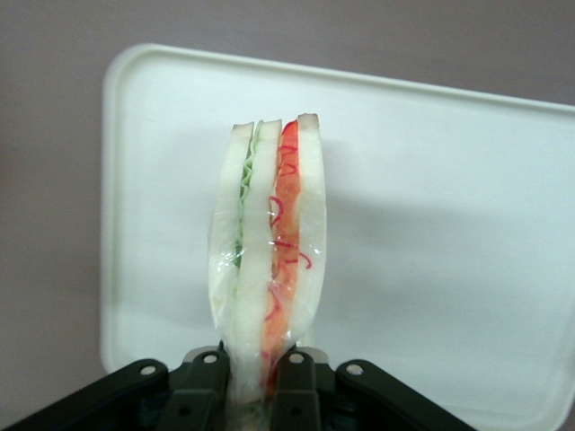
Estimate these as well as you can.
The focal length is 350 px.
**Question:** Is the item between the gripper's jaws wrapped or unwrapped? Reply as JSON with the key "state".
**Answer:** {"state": "wrapped"}

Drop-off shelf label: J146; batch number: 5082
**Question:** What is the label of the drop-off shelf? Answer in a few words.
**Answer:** Shelf label J146

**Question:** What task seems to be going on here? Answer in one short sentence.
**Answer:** A gripper is picking up or placing a wrapped sandwich over a white tray.

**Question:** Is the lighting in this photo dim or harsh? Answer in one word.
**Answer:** Dim

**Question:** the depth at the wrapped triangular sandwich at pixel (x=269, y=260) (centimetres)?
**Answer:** 13.3 cm.

